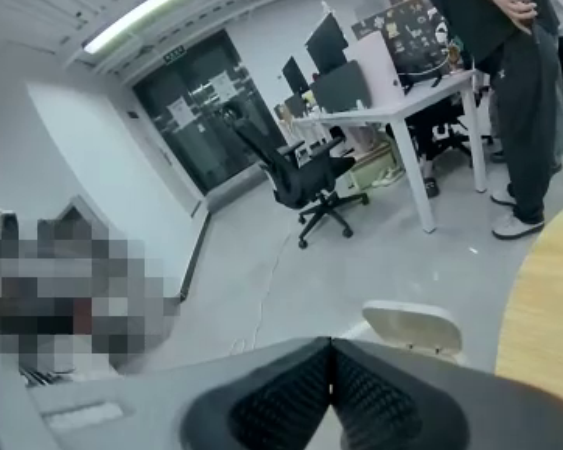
What's the distance from my viewpoint to pixel <176, 313> in m? -> The depth is 2.12 meters.
what is distance between pixel <268, 424> and pixel <294, 302>
In m, please. -> I'd say 1.40 meters.
How far into the scene is pixel <268, 424>, counting from the camera in m? -> That's 0.07 meters.
Which one's nearer, pixel <338, 116> or pixel <297, 11>? -> Pixel <338, 116>, it seems.
i need the depth for pixel <286, 338>
In m, please. -> It's about 1.22 meters away.
which is deeper pixel <397, 131> or pixel <294, 302> -> Pixel <294, 302> is further away.
